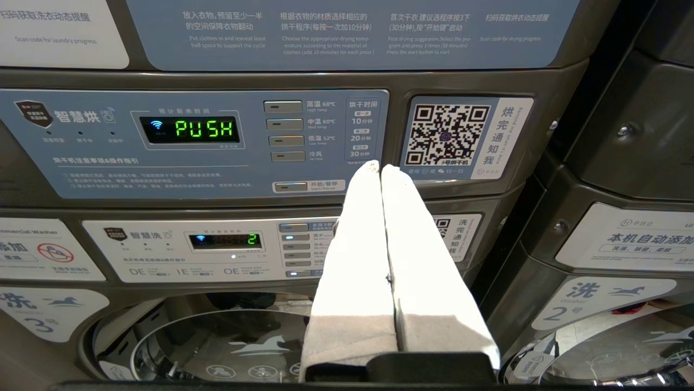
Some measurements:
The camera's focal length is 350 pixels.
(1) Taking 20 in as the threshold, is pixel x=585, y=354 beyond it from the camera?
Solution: yes
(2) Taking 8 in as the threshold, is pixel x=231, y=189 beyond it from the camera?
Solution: yes
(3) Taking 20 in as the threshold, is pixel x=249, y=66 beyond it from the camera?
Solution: no
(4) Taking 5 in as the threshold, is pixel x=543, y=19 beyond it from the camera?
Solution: yes
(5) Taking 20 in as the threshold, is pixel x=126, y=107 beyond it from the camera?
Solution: no
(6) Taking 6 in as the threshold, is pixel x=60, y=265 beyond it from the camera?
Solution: yes
